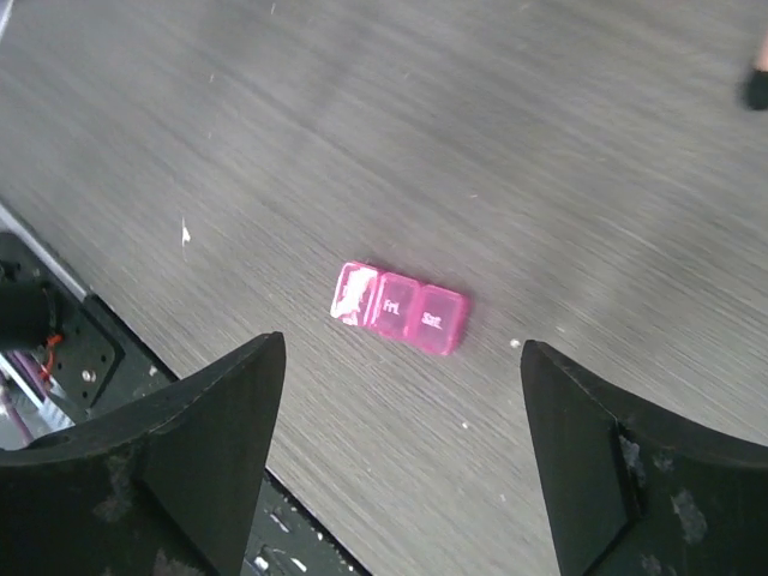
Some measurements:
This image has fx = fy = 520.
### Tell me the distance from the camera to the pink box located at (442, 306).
The depth is 315mm.

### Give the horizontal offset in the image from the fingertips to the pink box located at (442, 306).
I'd say 23mm to the right.

